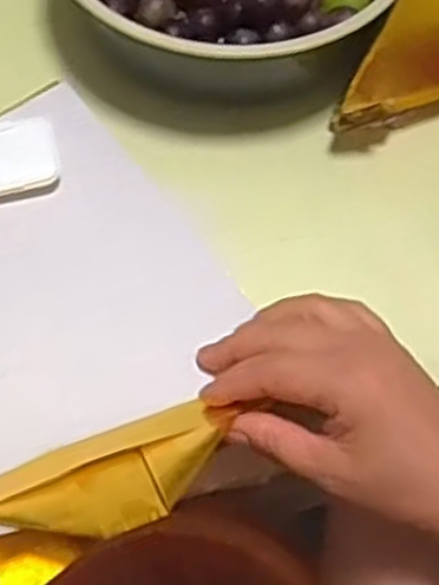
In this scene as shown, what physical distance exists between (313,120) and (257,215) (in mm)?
71

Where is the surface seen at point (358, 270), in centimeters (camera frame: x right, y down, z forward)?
(8.4, -1.4, 54.2)

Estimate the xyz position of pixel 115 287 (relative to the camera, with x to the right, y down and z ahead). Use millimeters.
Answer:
(-60, -3, 500)

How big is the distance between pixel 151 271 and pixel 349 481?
0.553 ft

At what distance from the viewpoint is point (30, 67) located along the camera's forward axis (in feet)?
1.840

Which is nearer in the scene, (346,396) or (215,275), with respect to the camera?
(346,396)

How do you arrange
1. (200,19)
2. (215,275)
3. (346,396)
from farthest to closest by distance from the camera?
1. (200,19)
2. (215,275)
3. (346,396)

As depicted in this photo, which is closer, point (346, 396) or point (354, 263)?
point (346, 396)

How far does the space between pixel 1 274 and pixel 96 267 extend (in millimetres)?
54

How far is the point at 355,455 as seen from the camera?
397 millimetres

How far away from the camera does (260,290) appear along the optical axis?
51.6 cm

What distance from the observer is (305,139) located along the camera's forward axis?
21.08 inches

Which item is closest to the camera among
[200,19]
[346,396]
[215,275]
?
[346,396]

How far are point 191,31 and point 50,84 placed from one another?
9.6cm

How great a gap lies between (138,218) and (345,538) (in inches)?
8.42

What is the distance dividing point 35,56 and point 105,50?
0.204 feet

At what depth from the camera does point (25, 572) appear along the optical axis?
0.419 meters

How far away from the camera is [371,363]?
0.413 meters

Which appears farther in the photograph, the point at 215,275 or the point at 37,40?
the point at 37,40

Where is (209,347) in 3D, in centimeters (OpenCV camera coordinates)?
(-0.6, 2.8, 45.9)

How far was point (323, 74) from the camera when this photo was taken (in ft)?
1.775

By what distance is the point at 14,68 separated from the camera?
559mm

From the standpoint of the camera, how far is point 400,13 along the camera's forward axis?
1.690 feet
